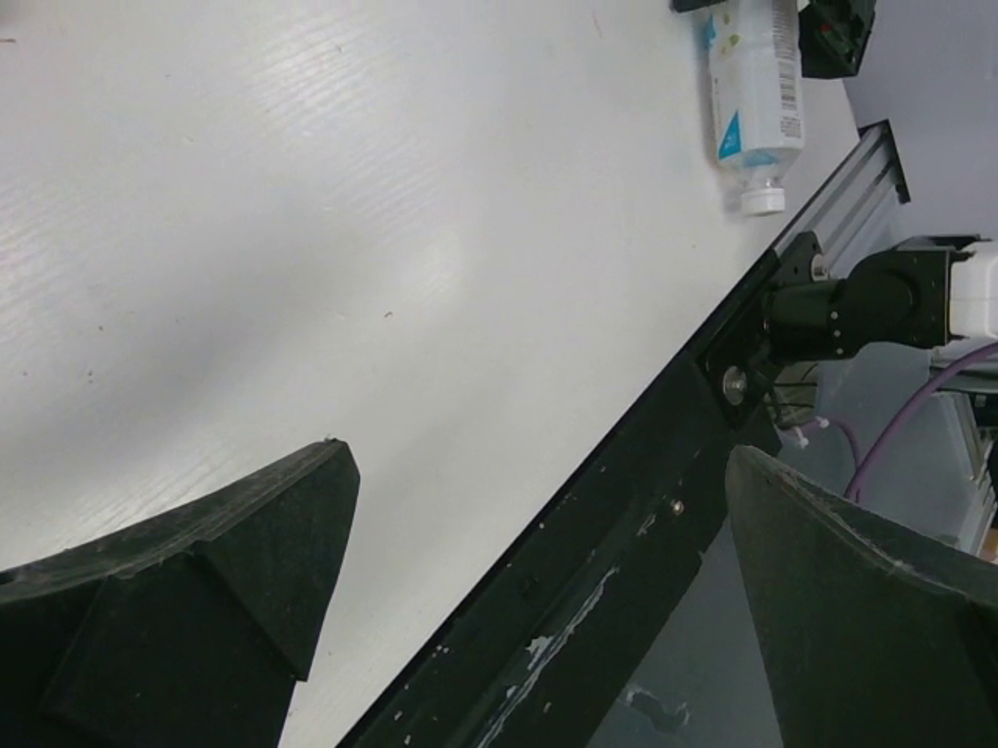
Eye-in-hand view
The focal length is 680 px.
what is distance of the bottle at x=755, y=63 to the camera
47.2 centimeters.

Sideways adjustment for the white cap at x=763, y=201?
15.7 centimeters right.

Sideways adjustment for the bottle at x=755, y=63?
13.8 centimeters right.

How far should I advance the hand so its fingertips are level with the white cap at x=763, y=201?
35.4 centimeters.

